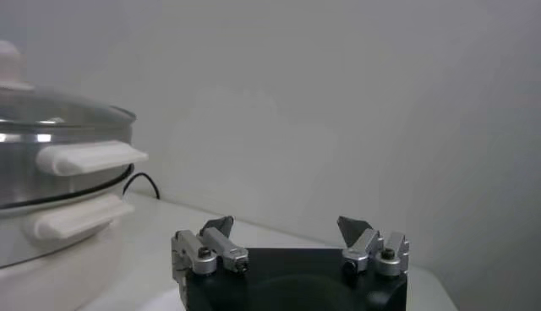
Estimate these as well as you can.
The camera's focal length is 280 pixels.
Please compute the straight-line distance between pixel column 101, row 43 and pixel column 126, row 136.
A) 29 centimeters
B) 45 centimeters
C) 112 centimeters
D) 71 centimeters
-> B
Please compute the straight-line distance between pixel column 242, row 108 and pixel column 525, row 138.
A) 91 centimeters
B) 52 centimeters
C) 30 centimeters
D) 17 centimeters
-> B
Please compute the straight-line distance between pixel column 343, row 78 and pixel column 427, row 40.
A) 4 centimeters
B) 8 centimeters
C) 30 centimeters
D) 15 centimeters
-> D
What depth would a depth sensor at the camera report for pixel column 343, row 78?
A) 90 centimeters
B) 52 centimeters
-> B
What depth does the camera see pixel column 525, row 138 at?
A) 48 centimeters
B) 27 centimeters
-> A
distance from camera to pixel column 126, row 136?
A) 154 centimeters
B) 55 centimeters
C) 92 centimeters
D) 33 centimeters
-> D
